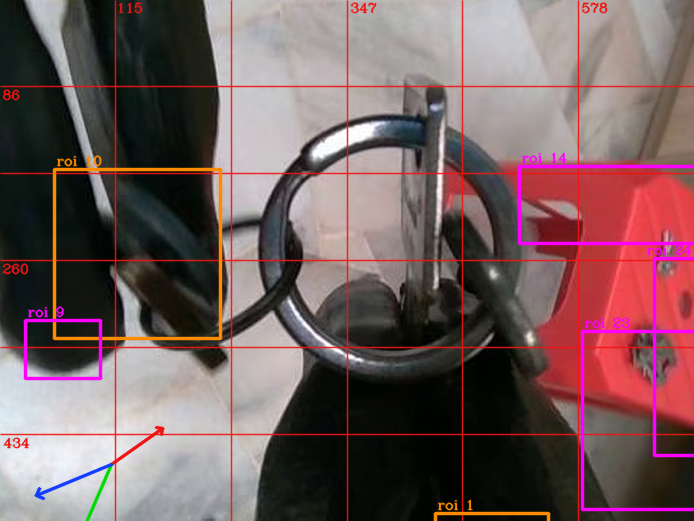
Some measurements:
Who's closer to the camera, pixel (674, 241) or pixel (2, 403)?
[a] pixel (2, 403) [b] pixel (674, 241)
b

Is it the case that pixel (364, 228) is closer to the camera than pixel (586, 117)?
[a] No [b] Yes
b

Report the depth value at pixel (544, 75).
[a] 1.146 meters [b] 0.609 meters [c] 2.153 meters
a

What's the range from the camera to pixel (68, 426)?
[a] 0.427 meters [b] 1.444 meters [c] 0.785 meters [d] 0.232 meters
c

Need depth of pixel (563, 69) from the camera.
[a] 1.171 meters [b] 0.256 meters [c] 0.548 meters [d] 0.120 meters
a

